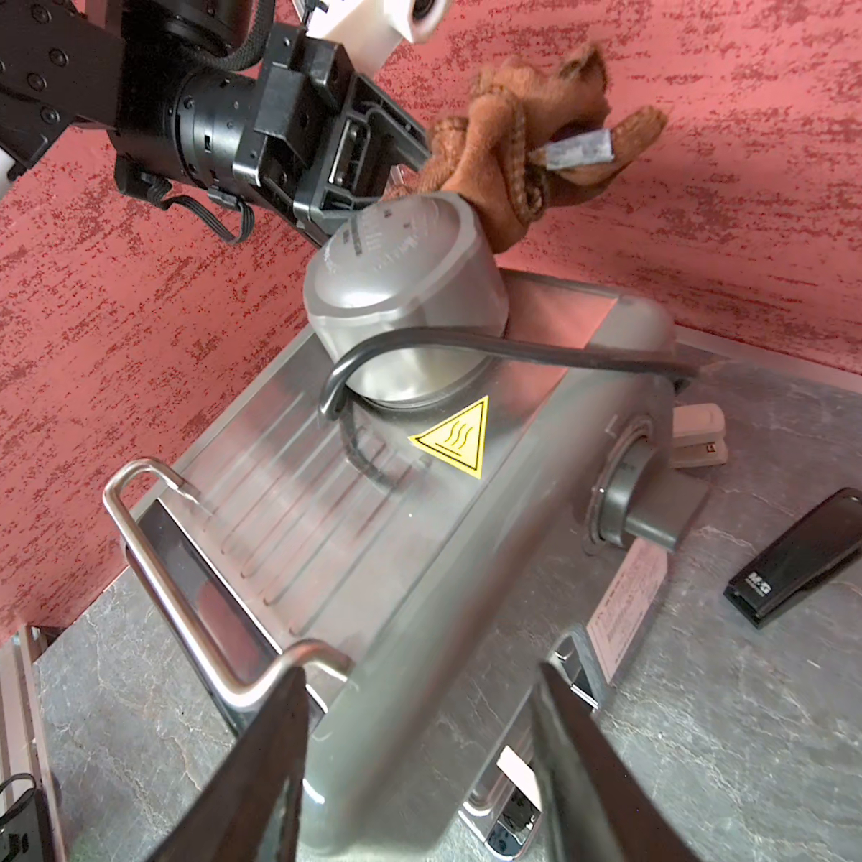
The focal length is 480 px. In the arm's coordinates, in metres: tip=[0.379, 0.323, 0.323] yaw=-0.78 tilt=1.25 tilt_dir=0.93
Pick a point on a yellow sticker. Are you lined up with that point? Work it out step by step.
Yellow sticker: at (451, 441)
Going straight down, the gripper lands at: (599, 848)
Offset right in the image ≈ 0.002 m
Offset up in the image ≈ 0.086 m
Image right, in the arm's axes = (cos(yaw), sin(yaw)) = (cos(-0.78), sin(-0.78)) = (0.711, -0.703)
Image up, in the arm's axes = (-sin(yaw), cos(yaw)) = (0.703, 0.711)
Move = offset right · image right + offset up · image up = 0.002 · (0.711, -0.703) + 0.086 · (0.703, 0.711) = (0.062, 0.060) m
Target = tip + move = (0.379, 0.323) + (0.062, 0.060) = (0.441, 0.383) m
Distance to move = √(0.062² + 0.060²) = 0.086 m
Lined up (within 0.02 m)? 0.086 ≥ 0.02, so no
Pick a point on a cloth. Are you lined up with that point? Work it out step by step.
Cloth: at (528, 109)
Going straight down, the gripper lands at: (599, 848)
Offset right in the image ≈ 0.058 m (measured parallel to the ground, though from here the point appears left of the landing spot)
Offset up in the image ≈ 0.193 m
Image right, in the arm's axes = (cos(yaw), sin(yaw)) = (cos(-0.78), sin(-0.78)) = (0.711, -0.703)
Image up, in the arm's axes = (-sin(yaw), cos(yaw)) = (0.703, 0.711)
Move = offset right · image right + offset up · image up = 0.058 · (0.711, -0.703) + 0.193 · (0.703, 0.711) = (0.177, 0.096) m
Target = tip + move = (0.379, 0.323) + (0.177, 0.096) = (0.556, 0.419) m
Distance to move = √(0.177² + 0.096²) = 0.201 m
Lined up (within 0.02 m)? 0.201 ≥ 0.02, so no
